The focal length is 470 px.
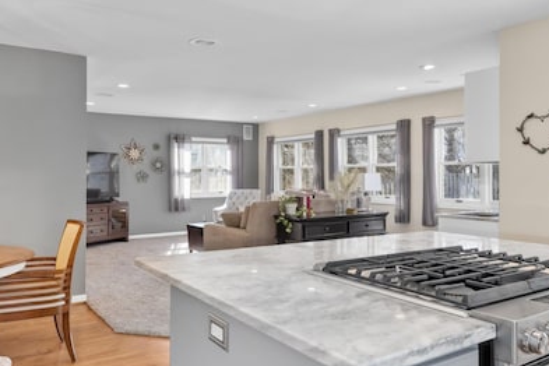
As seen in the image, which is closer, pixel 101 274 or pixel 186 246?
pixel 101 274

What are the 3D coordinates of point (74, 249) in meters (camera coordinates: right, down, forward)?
(-1.37, 0.45, 3.16)

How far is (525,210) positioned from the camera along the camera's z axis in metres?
3.70

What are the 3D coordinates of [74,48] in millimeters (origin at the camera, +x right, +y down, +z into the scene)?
(-1834, -1234, 4231)

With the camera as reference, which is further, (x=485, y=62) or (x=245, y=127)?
(x=245, y=127)

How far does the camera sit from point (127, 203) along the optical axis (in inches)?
352

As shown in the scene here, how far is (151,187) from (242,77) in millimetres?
4493

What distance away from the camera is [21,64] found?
13.8 feet

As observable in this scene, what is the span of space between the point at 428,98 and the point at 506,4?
3.76 m

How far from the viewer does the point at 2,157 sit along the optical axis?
4132mm

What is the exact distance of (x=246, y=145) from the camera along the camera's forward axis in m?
10.7

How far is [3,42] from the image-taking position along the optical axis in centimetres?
404

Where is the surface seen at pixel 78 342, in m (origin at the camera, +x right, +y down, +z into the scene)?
(-1.48, 1.21, 3.48)

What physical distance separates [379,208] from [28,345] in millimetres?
5860

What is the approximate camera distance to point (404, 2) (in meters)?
3.22

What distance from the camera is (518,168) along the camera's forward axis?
12.3 ft

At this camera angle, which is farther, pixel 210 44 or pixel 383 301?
pixel 210 44

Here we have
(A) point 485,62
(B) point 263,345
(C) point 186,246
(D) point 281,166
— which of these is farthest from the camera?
(D) point 281,166

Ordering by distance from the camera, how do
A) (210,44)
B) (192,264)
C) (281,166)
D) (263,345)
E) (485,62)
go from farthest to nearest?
(281,166) → (485,62) → (210,44) → (192,264) → (263,345)

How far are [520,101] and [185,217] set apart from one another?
7.36 metres

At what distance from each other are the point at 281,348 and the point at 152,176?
868 centimetres

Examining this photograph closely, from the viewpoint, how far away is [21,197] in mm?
4218

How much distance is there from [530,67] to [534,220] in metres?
1.16
